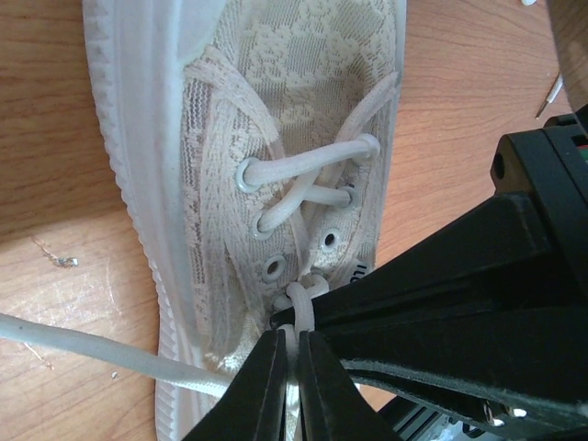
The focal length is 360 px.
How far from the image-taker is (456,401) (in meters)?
0.10

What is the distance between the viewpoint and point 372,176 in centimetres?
12.5

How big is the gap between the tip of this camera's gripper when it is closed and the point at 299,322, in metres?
0.008

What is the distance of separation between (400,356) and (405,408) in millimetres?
304

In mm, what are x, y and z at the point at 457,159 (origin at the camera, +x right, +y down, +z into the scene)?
(117, -44, 251)

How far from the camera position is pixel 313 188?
0.342 ft

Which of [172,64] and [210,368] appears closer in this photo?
[172,64]

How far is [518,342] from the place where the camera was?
72 mm

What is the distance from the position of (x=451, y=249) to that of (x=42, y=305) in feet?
0.40

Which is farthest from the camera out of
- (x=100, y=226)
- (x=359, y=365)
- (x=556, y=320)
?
(x=100, y=226)

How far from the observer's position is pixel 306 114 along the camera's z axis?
11.6cm

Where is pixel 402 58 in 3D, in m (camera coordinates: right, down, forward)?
(0.037, -0.054, 0.117)

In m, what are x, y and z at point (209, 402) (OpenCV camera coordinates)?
(-0.028, 0.062, 0.122)

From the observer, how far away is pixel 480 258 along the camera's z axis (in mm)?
84

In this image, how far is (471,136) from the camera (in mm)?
256

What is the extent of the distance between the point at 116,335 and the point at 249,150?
92mm

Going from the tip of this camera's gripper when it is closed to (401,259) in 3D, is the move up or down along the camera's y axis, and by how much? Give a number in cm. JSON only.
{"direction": "up", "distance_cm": 2.4}

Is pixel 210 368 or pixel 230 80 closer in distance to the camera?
pixel 230 80

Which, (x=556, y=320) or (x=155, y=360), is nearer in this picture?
(x=556, y=320)

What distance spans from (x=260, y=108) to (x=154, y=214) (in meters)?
0.04

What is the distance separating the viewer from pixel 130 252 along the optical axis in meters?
0.13

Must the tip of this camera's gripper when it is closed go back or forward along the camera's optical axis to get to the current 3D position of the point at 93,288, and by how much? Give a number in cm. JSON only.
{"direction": "forward", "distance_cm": 2.6}

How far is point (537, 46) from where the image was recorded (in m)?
0.28

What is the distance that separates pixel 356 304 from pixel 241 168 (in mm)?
47

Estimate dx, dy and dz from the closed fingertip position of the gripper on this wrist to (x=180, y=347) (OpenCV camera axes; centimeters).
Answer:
(-3.6, 0.6, 2.0)

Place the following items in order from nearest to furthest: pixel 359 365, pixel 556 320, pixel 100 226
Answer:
pixel 556 320
pixel 359 365
pixel 100 226

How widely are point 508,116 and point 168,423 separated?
1.022ft
